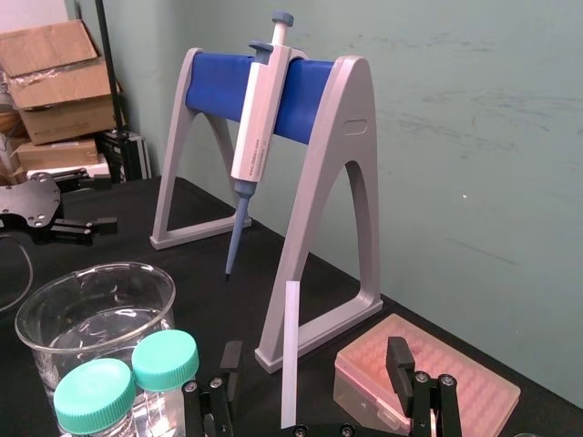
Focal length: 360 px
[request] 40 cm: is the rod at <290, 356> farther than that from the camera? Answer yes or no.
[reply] No.
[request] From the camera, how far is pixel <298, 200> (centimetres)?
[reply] 29.9 cm.
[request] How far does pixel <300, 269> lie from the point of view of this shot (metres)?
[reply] 0.308 m.
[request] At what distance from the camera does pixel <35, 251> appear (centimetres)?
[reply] 51.2 cm.
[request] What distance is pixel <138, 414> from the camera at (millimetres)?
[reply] 189 mm.
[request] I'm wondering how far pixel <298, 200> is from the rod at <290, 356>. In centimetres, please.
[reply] 15.6 cm.
